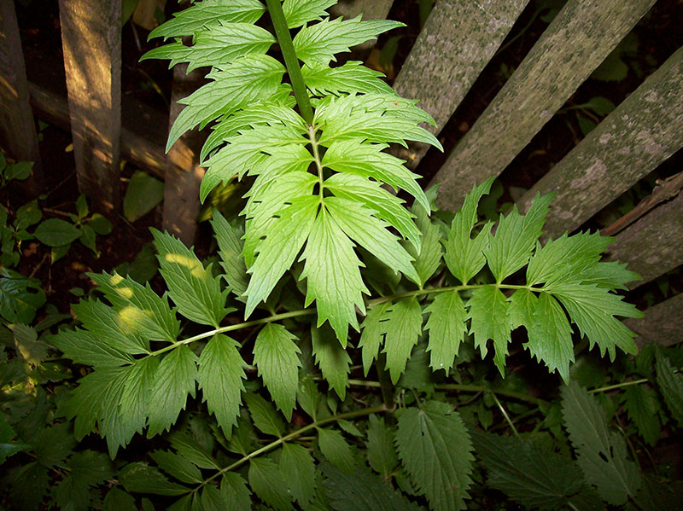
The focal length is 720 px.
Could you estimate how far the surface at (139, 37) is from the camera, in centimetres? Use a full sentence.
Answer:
The distance from the camera to the surface at (139, 37) is 98.3 centimetres.
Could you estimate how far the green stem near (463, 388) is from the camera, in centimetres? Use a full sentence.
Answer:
The distance from the camera to the green stem near (463, 388) is 77.9 centimetres.
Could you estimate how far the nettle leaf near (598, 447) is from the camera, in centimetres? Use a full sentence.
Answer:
The distance from the camera to the nettle leaf near (598, 447) is 71.1 centimetres.
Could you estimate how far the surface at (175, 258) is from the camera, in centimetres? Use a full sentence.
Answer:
The distance from the camera to the surface at (175, 258) is 63.7 centimetres.
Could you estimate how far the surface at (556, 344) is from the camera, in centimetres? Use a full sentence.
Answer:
The distance from the camera to the surface at (556, 344) is 58.8 centimetres.
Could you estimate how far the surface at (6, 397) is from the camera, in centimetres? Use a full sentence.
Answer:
The distance from the camera to the surface at (6, 397) is 73.6 centimetres.
